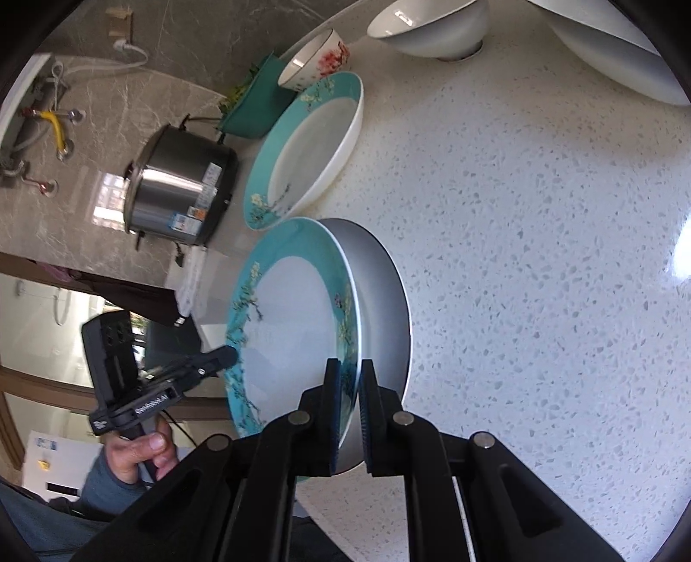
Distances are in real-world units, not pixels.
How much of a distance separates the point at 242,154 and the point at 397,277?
529 millimetres

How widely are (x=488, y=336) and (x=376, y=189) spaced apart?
0.135m

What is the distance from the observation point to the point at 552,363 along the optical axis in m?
0.094

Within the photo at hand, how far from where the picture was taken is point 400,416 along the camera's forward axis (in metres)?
0.080

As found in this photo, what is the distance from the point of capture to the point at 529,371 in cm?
10.2

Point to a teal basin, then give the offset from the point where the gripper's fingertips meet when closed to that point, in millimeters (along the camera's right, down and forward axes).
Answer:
(255, 108), offset (-168, -386, 239)

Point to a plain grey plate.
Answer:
[380, 311]

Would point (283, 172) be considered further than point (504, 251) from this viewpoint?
Yes

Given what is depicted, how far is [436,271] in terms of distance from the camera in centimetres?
14.8

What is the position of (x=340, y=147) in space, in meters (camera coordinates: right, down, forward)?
(-0.005, -0.132, 0.201)

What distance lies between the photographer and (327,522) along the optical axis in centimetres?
16.9

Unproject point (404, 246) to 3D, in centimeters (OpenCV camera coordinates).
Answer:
(3.7, -3.4, 16.7)

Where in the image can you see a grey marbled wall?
(181, 47)

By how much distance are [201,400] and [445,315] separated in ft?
4.131

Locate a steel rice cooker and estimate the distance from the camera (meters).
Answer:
[177, 194], 0.413 meters

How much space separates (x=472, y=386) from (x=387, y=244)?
0.107 meters

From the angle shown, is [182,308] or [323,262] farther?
[182,308]

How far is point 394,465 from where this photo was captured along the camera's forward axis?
0.221ft

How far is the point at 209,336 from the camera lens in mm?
413

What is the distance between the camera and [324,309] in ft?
0.580

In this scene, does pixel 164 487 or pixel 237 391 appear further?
pixel 237 391
